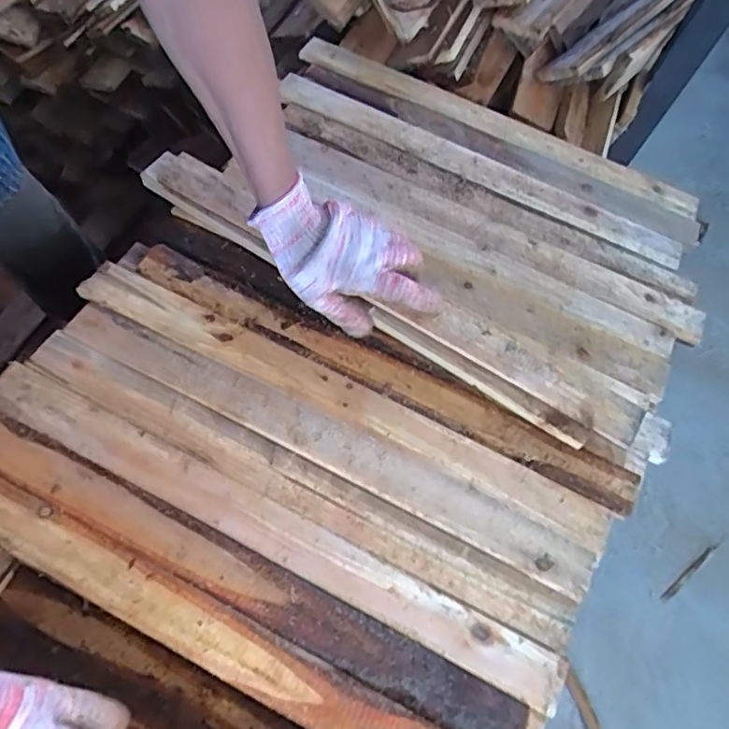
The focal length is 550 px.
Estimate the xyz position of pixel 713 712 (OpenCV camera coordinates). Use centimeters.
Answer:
(82.1, 81.9, 130.4)

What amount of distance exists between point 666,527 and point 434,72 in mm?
1384

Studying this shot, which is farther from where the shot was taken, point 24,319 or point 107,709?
point 24,319

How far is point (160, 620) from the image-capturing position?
396 mm

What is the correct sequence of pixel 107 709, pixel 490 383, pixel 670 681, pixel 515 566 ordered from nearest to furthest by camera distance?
pixel 107 709
pixel 515 566
pixel 490 383
pixel 670 681

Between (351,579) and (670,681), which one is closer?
(351,579)

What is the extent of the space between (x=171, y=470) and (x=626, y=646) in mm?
1377

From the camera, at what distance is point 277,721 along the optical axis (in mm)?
429

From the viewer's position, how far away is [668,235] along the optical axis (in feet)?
2.056

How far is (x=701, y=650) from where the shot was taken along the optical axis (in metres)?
1.346

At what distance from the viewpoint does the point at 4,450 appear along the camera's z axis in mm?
434

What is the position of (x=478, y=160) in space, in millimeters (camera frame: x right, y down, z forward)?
(133, -237, 643)

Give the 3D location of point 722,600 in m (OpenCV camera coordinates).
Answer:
(0.920, 0.606, 1.423)

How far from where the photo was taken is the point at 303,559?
42.9cm

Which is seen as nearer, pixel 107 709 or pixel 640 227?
pixel 107 709

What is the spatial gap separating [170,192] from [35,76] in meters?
0.946

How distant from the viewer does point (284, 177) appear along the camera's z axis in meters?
0.450

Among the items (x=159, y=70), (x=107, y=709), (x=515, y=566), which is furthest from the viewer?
(x=159, y=70)

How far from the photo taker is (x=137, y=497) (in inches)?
17.01

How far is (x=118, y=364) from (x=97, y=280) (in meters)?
0.089

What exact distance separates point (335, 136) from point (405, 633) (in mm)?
518

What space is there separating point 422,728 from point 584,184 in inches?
22.55

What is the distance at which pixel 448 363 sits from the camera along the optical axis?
0.506 metres
